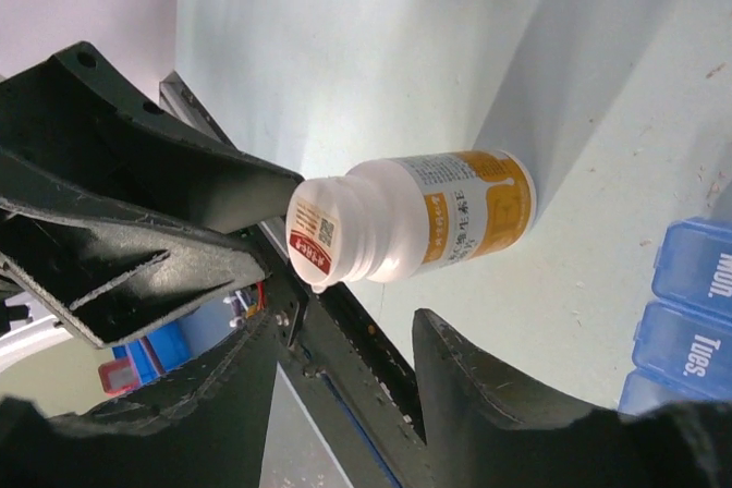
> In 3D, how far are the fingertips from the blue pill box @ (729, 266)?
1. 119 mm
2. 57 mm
1.
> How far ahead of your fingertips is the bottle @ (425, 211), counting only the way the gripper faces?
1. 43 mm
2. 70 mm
1.
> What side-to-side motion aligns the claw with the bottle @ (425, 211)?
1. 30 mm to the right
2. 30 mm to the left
1.
